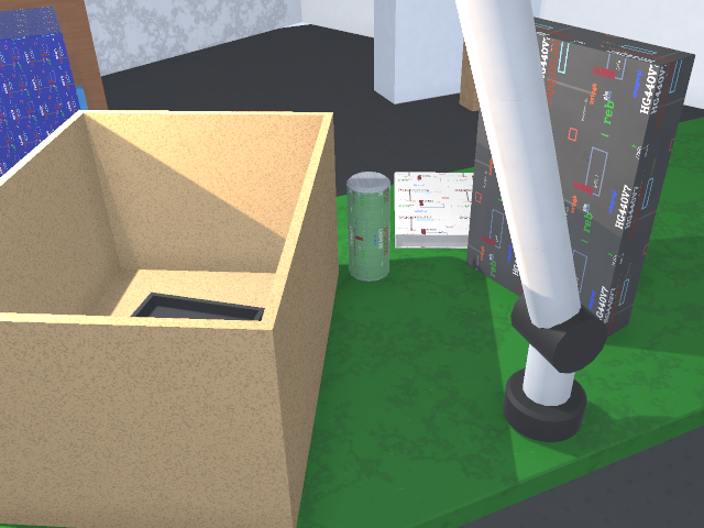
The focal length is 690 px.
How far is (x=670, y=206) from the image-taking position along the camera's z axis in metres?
1.038

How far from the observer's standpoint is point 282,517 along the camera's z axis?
552mm

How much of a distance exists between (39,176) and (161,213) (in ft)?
0.593

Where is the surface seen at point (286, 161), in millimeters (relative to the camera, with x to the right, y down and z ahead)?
(-77, -122, 810)

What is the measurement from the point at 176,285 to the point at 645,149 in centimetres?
56.9

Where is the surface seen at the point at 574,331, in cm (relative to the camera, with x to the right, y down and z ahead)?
(18.9, 5.7, 58.0)

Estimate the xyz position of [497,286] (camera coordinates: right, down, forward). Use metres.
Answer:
(0.185, 0.029, 0.869)

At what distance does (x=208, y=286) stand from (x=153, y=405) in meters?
0.391

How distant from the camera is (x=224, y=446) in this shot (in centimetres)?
51.2

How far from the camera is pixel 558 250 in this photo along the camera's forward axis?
1.755ft

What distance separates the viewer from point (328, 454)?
0.642 m

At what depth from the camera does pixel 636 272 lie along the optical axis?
750mm

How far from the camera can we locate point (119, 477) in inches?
21.29

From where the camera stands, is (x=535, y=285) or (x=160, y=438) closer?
(x=160, y=438)

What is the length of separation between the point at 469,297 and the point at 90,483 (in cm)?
48.4

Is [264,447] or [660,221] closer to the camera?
[264,447]

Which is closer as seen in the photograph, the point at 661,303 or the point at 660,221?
the point at 661,303

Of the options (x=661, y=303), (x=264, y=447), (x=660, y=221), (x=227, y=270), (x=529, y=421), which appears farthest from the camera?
(x=660, y=221)

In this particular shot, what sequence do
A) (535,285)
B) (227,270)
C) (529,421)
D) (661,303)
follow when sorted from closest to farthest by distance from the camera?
(535,285) → (529,421) → (661,303) → (227,270)

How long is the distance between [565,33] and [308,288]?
1.220 feet

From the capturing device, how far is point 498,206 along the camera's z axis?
2.705ft

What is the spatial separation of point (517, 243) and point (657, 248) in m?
0.490

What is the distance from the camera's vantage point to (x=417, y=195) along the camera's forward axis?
103.7cm
